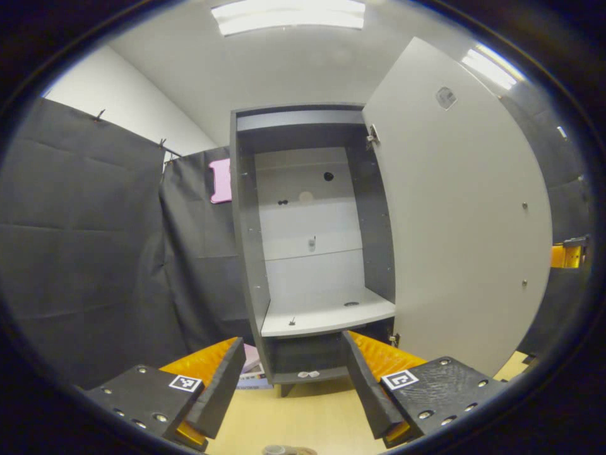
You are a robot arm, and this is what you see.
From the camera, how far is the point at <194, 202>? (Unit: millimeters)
Depth: 1181 millimeters.
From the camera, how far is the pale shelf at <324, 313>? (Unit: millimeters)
Depth: 551 millimeters.
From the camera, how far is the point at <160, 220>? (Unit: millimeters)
Depth: 1107 millimeters.
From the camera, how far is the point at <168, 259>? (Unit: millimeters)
Depth: 1053 millimeters.
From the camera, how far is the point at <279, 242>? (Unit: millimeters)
Depth: 759 millimeters.
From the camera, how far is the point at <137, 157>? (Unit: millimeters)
Depth: 927 millimeters.
